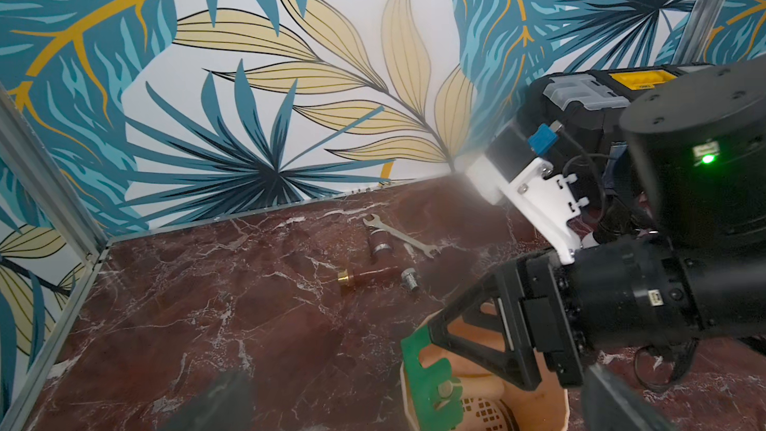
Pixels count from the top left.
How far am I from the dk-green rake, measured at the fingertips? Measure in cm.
21.8
